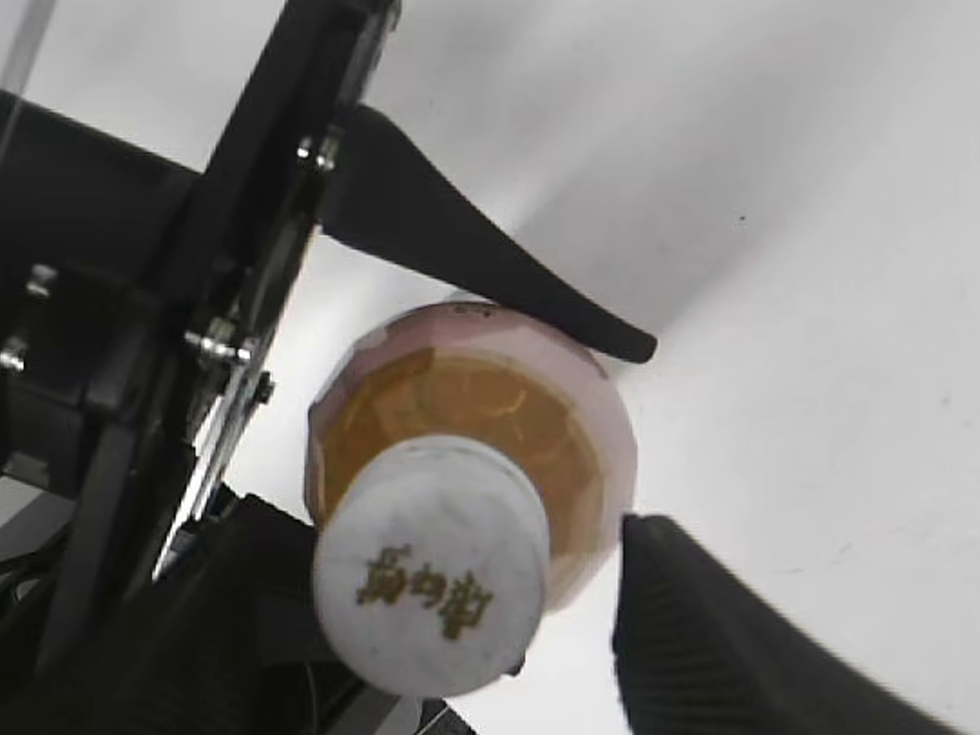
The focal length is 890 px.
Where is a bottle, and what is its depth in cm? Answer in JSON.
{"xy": [471, 462], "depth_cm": 11.5}
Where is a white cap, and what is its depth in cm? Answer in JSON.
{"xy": [432, 562], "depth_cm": 10.8}
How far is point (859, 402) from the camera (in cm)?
31.4
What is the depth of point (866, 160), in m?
0.301
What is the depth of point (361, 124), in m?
0.157
